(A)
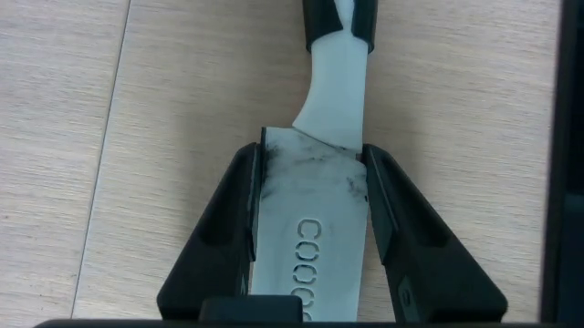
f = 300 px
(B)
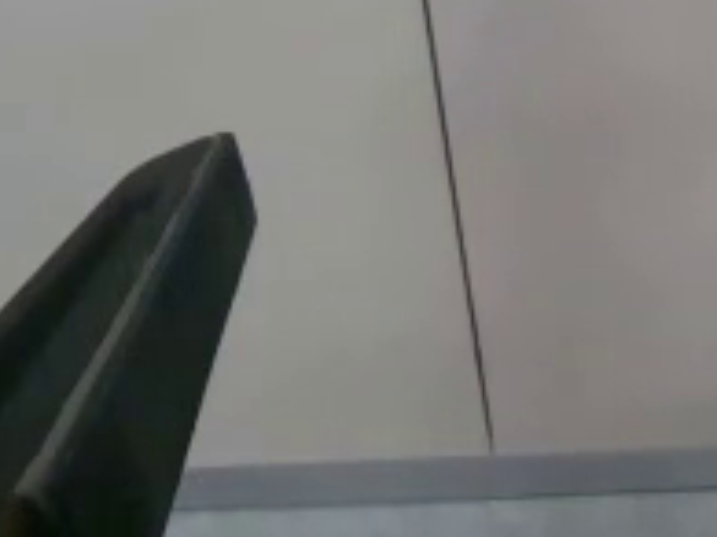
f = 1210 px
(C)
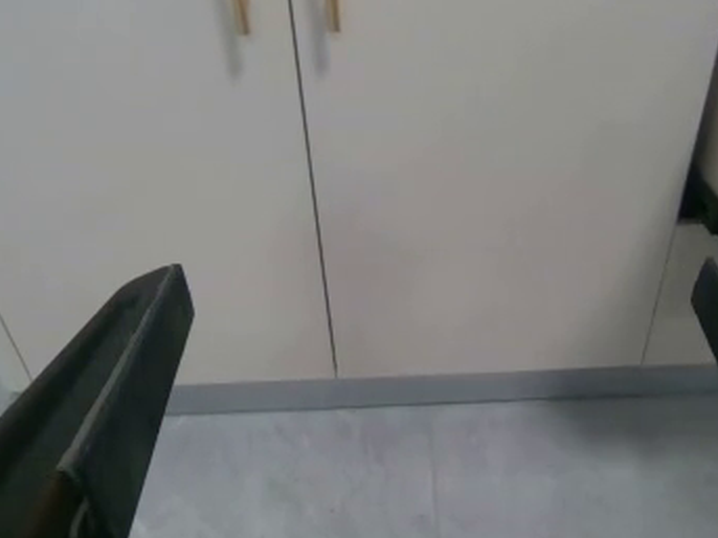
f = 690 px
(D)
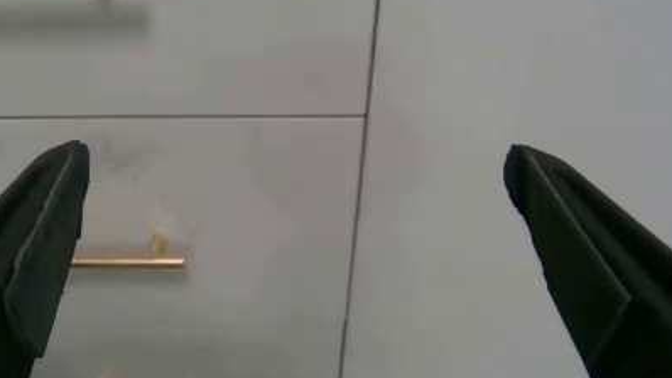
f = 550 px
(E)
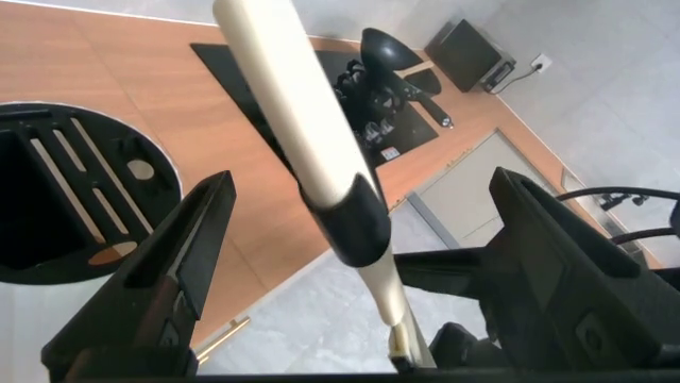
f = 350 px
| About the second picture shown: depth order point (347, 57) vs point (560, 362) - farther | point (560, 362) |
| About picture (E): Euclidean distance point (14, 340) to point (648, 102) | 214.4 cm |
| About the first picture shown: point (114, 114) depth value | 14.1 cm |
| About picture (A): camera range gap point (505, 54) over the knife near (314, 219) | 2.5 cm |
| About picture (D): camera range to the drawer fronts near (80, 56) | 32.2 cm |
